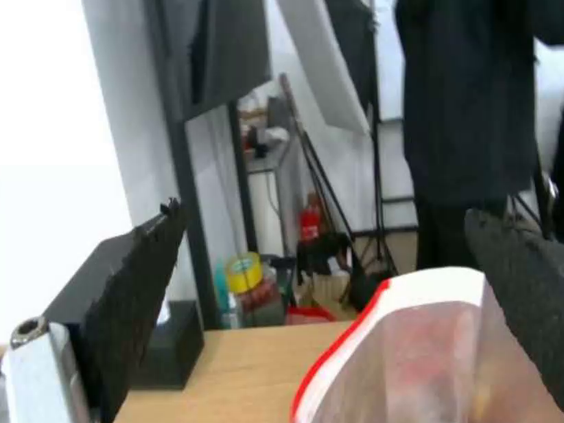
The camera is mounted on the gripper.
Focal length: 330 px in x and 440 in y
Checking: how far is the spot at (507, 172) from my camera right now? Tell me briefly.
That's 34.9 in.
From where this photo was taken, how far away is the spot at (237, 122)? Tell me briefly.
Its depth is about 54.6 in.
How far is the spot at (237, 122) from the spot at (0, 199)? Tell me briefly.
It's about 31.0 in.
